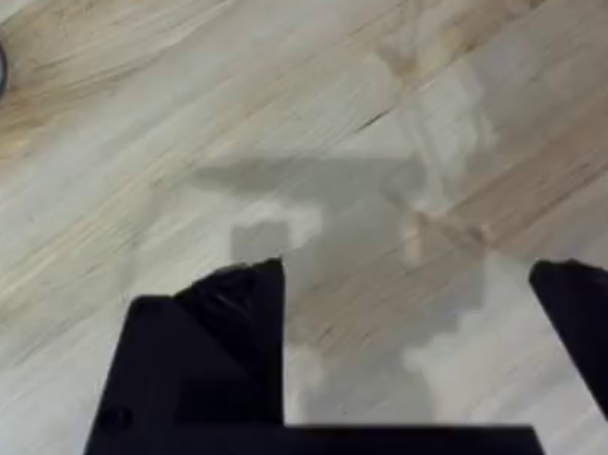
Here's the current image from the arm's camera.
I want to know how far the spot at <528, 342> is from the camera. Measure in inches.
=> 16.9 in.
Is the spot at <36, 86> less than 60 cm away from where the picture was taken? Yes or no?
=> Yes.
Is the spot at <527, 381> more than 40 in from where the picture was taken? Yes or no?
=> No.
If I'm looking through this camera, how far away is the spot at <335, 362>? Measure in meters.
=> 0.424 m.
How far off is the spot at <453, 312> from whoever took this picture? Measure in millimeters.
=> 427 mm.
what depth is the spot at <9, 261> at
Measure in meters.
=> 0.419 m.
